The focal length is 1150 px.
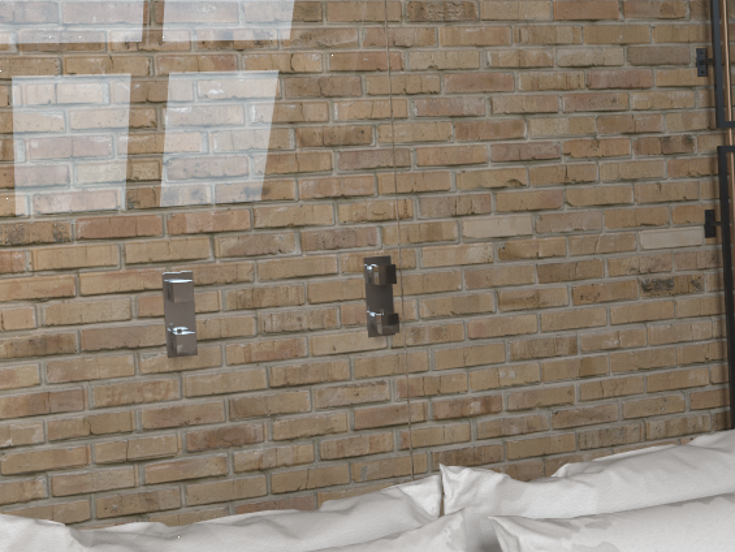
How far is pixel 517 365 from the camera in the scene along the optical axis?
258 centimetres

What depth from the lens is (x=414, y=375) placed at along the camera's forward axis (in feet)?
8.20

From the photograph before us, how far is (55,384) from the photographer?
2.24 meters

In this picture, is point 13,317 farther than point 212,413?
No

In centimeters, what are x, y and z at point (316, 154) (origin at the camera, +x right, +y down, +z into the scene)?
(-11, -25, 240)

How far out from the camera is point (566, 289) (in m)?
2.62

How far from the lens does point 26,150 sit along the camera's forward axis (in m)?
2.20

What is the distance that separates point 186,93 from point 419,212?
560 millimetres

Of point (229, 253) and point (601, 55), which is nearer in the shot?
point (229, 253)

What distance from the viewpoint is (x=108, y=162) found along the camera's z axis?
226 centimetres

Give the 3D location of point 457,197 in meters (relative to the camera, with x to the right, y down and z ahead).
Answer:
(0.20, -0.17, 2.51)

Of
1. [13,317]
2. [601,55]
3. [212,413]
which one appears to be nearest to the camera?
[13,317]

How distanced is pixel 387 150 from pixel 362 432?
1.98ft

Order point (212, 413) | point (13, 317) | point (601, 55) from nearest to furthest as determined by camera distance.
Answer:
point (13, 317) → point (212, 413) → point (601, 55)

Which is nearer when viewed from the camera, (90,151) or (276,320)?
(90,151)

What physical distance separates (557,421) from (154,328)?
94 cm

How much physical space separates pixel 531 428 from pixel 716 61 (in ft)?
3.18

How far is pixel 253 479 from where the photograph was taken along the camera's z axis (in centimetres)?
239

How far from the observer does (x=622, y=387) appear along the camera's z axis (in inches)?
105

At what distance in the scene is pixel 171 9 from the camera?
7.49 ft

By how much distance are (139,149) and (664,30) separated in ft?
4.09

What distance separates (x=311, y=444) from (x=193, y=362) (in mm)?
309

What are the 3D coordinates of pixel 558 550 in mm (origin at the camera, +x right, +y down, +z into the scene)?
(338, 484, 2072)
